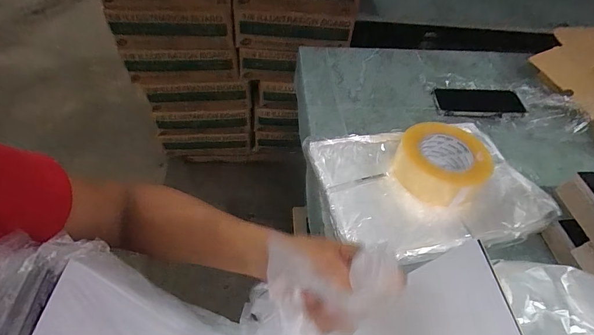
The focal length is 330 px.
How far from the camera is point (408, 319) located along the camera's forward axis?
311 mm

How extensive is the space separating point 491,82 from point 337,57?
36.2cm

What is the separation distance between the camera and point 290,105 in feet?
4.936

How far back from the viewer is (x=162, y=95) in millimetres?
1405

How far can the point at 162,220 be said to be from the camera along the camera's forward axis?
1.133 feet

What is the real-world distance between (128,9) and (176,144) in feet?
2.007

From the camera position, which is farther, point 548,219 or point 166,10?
point 166,10

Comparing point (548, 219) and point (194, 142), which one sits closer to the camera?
point (548, 219)

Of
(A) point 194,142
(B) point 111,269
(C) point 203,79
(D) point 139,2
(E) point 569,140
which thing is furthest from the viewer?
(A) point 194,142

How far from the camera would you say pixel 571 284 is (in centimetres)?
35.4

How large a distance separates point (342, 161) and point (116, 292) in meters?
0.376

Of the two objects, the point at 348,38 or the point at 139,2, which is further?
the point at 348,38

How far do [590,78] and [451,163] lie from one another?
0.419 m

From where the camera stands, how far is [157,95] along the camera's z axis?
56.16 inches

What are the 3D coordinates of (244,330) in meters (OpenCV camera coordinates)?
(-0.068, 0.209, 0.427)

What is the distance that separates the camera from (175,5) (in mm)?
1208

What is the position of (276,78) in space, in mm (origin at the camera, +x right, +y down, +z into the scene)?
(-85, -374, 1401)

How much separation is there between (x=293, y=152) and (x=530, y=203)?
1.245m

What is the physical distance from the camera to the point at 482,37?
4.591 ft

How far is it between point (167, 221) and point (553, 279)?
423 mm

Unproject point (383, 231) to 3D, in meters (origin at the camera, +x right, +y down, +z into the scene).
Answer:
(0.119, 0.088, 0.457)

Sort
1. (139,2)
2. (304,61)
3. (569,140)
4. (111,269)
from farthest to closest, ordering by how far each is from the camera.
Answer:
(139,2), (304,61), (569,140), (111,269)

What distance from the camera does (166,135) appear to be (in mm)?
1551
